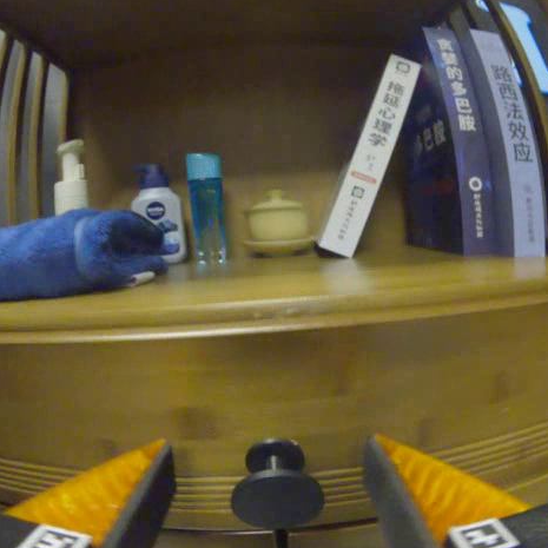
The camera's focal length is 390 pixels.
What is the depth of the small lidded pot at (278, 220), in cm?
42.7
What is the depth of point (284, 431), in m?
0.165
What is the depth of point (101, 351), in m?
0.155
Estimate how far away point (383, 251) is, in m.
0.413
